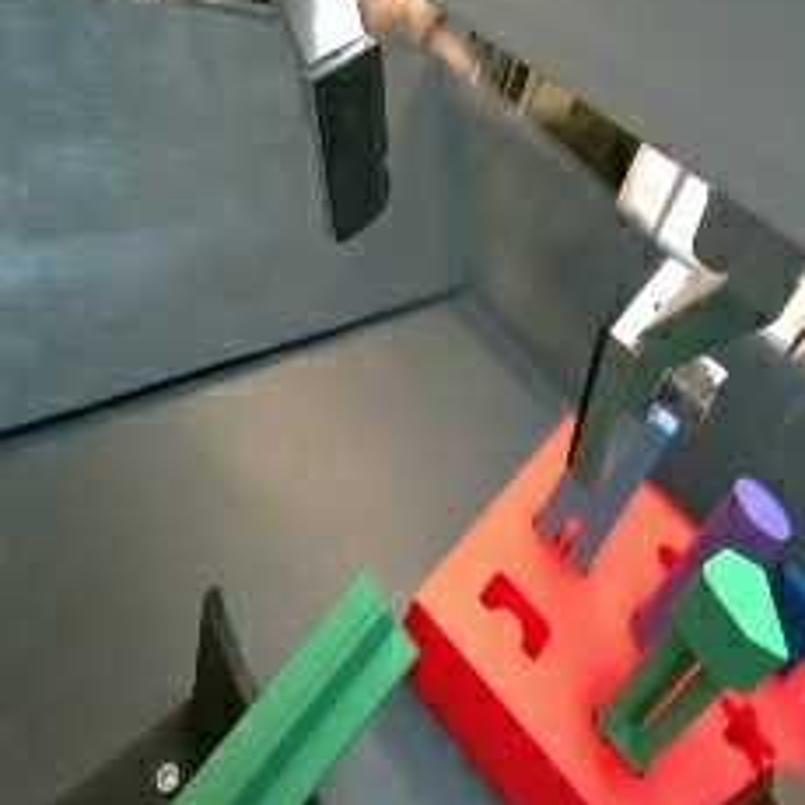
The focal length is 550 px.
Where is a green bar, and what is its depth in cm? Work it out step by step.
Position in the image: (299, 729)
Edge pixels: (240, 722), (316, 784)
Size in the image = sqrt((316 - 240)^2 + (784 - 722)^2) = 98 px
Real size ≈ 3.5 cm
Distance = focal length * real size / size in the image = 550 * 3.5 / 98 = 19.6 cm
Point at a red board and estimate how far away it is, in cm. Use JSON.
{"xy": [491, 659], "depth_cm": 29.8}
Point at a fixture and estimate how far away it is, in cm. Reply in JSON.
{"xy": [575, 614], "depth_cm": 34.0}
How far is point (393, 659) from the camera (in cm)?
21.0
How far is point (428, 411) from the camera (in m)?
0.48
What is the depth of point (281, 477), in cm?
38.1
